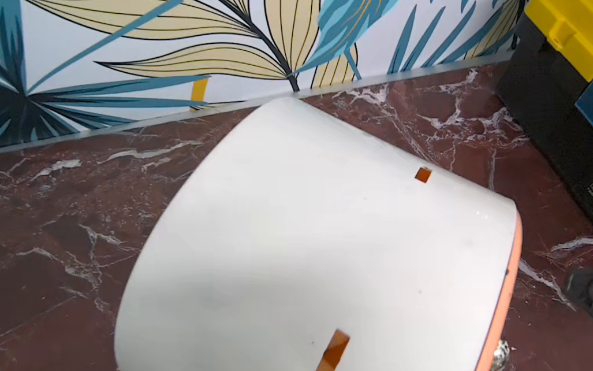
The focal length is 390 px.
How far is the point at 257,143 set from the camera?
0.736 feet

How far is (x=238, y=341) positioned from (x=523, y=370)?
1.204ft

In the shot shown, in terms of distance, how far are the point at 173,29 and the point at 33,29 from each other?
0.146 metres

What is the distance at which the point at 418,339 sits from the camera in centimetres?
17.0

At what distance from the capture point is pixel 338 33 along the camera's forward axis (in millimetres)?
584

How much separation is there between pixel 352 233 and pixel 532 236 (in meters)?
0.411

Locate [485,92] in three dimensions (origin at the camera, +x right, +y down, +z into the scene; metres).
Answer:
(0.316, -0.143, 0.634)

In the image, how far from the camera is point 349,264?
188mm

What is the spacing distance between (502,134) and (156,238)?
54.9 cm

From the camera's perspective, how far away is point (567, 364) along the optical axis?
40.2 centimetres

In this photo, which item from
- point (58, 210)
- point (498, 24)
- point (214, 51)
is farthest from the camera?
point (498, 24)

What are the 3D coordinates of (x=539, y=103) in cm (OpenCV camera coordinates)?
(35.3, -11.1, 54.5)

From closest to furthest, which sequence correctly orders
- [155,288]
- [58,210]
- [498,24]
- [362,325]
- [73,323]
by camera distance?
[362,325], [155,288], [73,323], [58,210], [498,24]

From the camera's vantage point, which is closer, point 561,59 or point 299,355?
point 299,355

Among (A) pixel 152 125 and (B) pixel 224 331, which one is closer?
(B) pixel 224 331

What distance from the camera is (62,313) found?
41.6 centimetres

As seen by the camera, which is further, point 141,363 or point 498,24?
point 498,24

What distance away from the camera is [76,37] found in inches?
18.76

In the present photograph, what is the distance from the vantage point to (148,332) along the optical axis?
0.692 feet

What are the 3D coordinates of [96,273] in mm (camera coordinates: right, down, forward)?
(-218, 92, 441)

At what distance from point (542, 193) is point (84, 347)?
594 mm

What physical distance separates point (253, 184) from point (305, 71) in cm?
43.9

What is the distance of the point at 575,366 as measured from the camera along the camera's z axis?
40.2 centimetres
